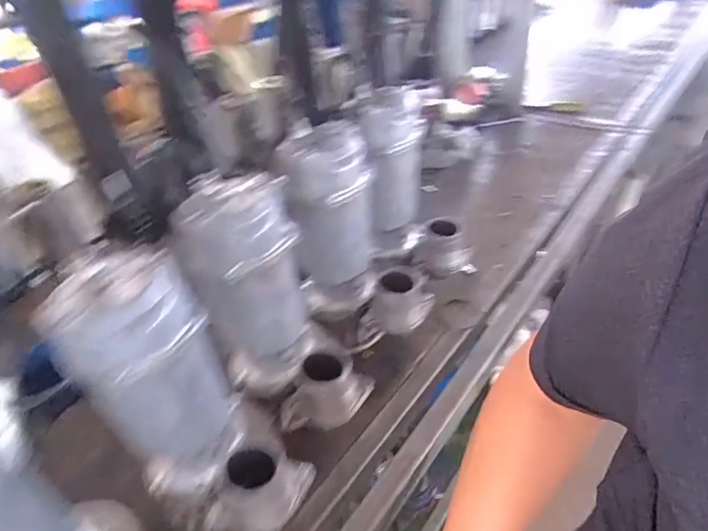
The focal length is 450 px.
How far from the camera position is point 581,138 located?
1509 millimetres

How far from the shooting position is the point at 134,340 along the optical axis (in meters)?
0.422

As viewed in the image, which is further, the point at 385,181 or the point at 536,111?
the point at 536,111

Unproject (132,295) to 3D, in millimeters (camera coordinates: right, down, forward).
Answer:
(-216, 30, 435)

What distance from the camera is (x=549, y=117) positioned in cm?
161.1

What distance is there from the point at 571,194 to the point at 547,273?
12.63 inches

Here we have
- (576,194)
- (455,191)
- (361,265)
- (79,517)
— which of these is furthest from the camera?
(455,191)

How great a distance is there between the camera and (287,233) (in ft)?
1.916

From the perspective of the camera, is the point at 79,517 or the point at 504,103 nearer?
the point at 79,517

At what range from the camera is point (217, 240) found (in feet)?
1.747

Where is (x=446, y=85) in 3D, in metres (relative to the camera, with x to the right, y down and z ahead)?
(0.321, -0.621, 1.620)

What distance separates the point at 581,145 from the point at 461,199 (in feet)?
1.623

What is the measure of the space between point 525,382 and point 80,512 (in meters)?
0.543

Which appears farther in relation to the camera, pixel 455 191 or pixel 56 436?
pixel 455 191

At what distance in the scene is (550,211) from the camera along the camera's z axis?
1170 millimetres

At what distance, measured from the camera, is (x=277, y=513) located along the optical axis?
515mm

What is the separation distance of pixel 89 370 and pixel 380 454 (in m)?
0.470

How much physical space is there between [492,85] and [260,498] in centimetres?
169.7

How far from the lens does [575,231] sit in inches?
44.42

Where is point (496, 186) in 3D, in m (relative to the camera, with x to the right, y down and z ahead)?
(0.421, -0.231, 1.365)

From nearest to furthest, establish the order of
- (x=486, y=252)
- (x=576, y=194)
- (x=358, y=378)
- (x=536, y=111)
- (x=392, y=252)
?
(x=358, y=378)
(x=392, y=252)
(x=486, y=252)
(x=576, y=194)
(x=536, y=111)

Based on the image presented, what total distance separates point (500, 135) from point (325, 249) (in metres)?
1.041

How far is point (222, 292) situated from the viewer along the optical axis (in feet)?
1.826
